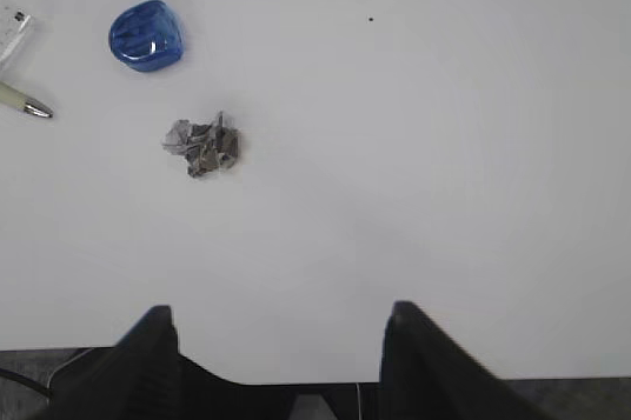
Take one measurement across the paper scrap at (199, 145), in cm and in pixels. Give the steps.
Physical span ≈ 4.0 cm
Edges: (172, 154), (239, 133)
Span in pixels = √((239 − 172)² + (154 − 133)²) = 70 px
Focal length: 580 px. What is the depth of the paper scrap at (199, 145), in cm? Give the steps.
Distance from the camera = focal length × physical span / span in pixels = 580 × 4.0 / 70 = 33.1 cm
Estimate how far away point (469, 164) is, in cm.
32.4
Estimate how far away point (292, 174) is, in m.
0.340
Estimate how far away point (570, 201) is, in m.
0.314
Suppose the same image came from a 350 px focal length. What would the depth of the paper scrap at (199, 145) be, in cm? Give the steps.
Distance from the camera = focal length × physical span / span in pixels = 350 × 4.0 / 70 = 20.0 cm
